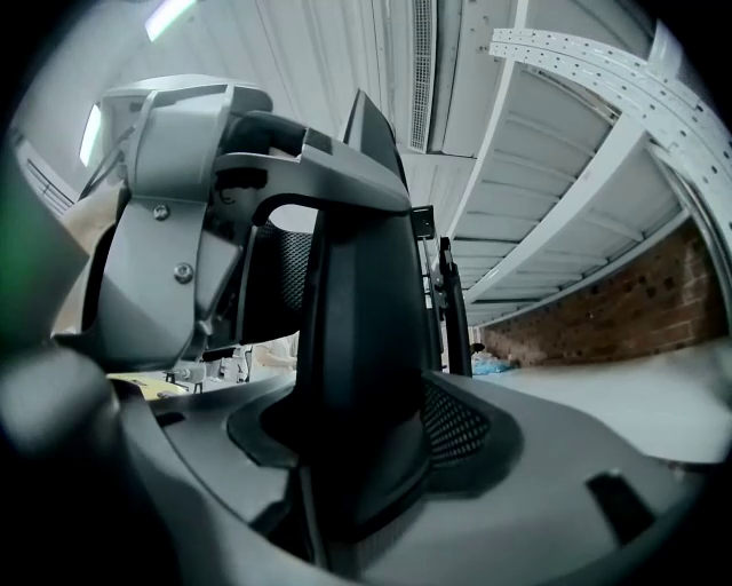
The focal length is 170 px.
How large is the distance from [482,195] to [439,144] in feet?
2.557

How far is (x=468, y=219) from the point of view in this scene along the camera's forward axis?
2.700ft

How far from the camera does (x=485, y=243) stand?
1014 millimetres

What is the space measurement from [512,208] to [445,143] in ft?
2.411

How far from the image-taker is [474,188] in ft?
2.055

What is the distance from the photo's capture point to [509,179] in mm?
555

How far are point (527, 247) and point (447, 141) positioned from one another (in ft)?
3.809

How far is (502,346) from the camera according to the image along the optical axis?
1.268 metres

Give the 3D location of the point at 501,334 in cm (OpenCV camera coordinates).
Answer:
(118.4, 41.3, 129.7)

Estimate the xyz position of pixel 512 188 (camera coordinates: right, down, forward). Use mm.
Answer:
(667, -467, 594)

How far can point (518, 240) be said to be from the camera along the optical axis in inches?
37.47

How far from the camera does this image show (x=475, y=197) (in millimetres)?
669

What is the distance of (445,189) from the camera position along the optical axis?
1.719 meters

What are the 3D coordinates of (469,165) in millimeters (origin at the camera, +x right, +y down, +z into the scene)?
(888, -1094, 1209)

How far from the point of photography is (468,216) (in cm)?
80.6
